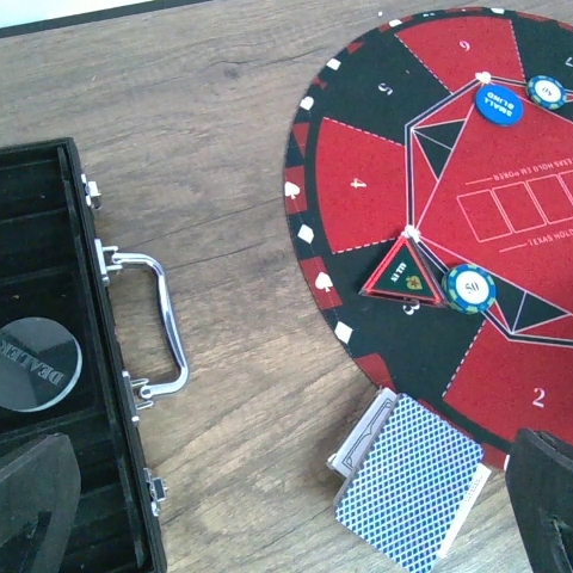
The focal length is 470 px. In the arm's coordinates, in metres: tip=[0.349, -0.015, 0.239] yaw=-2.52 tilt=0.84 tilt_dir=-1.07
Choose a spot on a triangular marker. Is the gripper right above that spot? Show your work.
Triangular marker: pixel (406, 271)
Spot straight below the gripper: (247, 477)
Offset right in the picture ≈ 0.120 m
Offset up in the picture ≈ 0.150 m
Picture right, in the arm's axes = (cos(yaw), sin(yaw)) = (cos(-2.52), sin(-2.52)) = (-0.813, -0.582)
Picture up, in the arm's axes = (-sin(yaw), cos(yaw)) = (0.582, -0.813)
Move = offset right · picture right + offset up · picture up = 0.120 · (-0.813, -0.582) + 0.150 · (0.582, -0.813) = (-0.010, -0.192) m
New position = tip + move = (0.349, -0.015) + (-0.010, -0.192) = (0.339, -0.207) m
Length of the move = √((-0.010)² + (-0.192)²) = 0.192 m
Lined up (within 0.02 m)? 0.192 ≥ 0.02, so no
